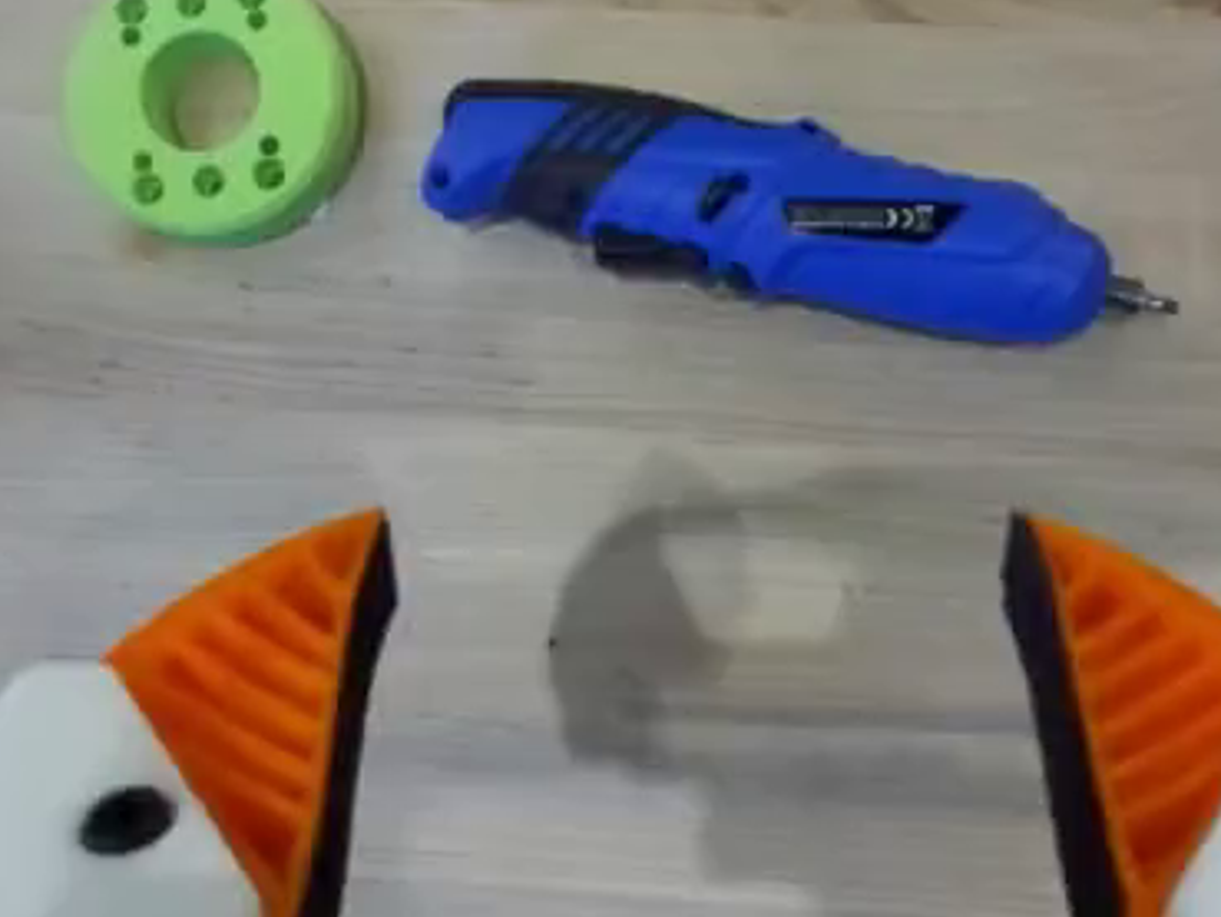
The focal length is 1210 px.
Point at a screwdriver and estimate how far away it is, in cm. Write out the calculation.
Pixel: (762, 216)
Edges: (435, 141), (1139, 282)
Size in pixels = √((1139 - 435)² + (282 - 141)²) = 718 px
Actual size ≈ 21.8 cm
Distance = focal length · actual size / size in pixels = 1210 · 21.8 / 718 = 36.7 cm
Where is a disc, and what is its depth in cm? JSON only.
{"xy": [220, 100], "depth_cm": 39.1}
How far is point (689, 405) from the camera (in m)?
0.385
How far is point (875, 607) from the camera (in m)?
0.381
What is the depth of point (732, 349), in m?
0.385
